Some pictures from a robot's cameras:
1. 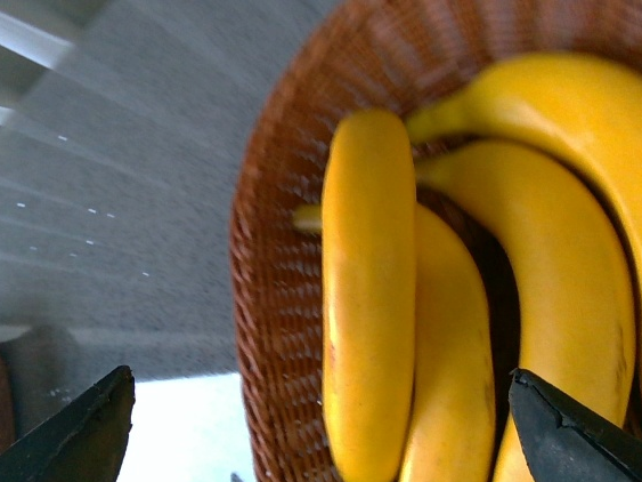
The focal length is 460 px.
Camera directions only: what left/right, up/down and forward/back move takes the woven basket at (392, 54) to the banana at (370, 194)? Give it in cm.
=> 2.5 cm left, 8.5 cm down, 6.9 cm back
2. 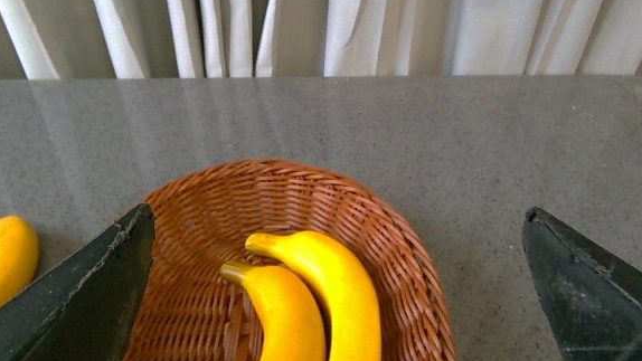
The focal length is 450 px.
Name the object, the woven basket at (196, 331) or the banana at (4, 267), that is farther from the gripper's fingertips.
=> The banana
